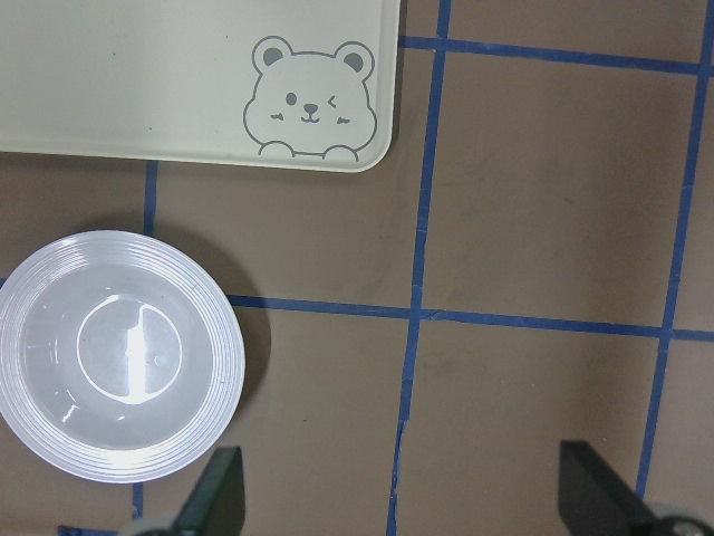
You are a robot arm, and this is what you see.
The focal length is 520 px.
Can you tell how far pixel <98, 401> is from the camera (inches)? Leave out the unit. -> 18.7
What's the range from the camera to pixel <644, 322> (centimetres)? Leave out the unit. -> 48.6
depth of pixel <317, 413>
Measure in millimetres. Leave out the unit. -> 491
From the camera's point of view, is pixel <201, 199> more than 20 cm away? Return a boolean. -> true
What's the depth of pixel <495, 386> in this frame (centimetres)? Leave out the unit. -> 49.1
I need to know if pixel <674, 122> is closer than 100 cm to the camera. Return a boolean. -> true
